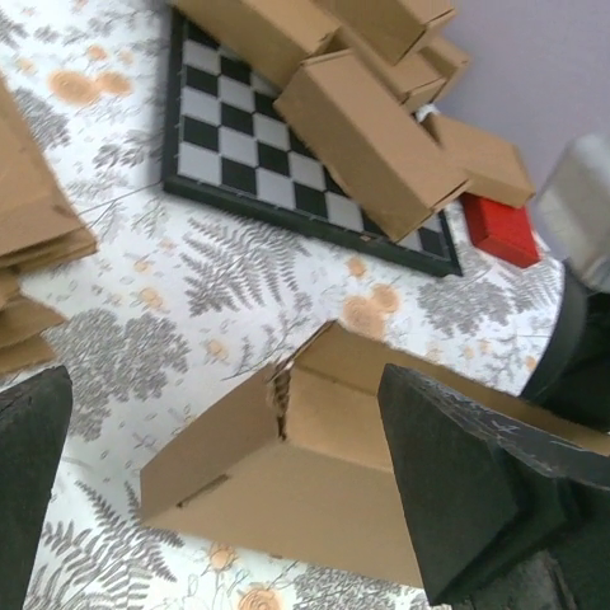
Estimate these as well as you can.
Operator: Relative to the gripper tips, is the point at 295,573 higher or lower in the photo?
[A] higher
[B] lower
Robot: B
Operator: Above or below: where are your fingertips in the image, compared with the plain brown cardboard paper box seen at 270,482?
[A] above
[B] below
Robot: A
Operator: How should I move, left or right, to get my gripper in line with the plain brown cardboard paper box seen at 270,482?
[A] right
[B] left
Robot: A
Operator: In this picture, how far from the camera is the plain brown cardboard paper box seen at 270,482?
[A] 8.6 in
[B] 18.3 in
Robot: A
